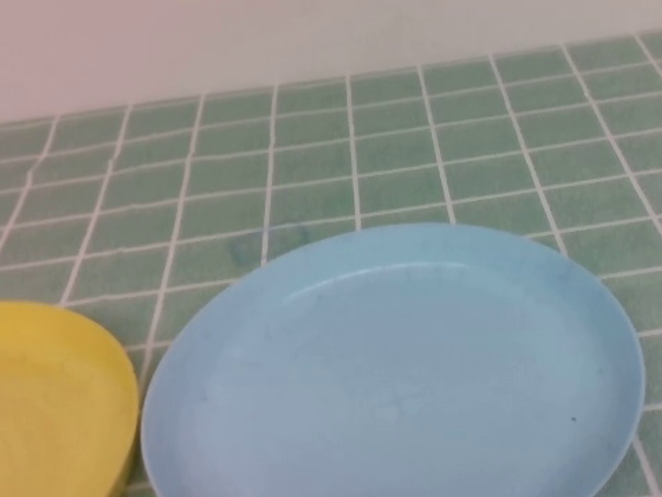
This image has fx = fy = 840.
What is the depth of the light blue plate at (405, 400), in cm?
31.5
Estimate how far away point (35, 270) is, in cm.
41.6
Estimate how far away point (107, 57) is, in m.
0.508
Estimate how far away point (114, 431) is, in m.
0.330
